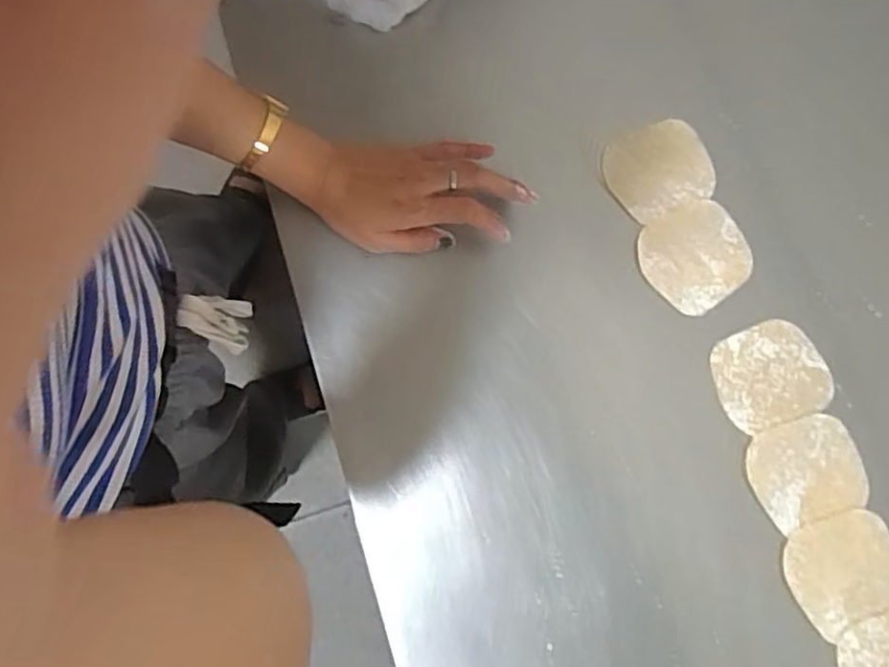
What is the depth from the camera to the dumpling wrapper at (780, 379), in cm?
50.1
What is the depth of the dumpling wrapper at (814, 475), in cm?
48.7
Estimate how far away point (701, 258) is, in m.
0.521
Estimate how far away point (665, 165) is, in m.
0.532
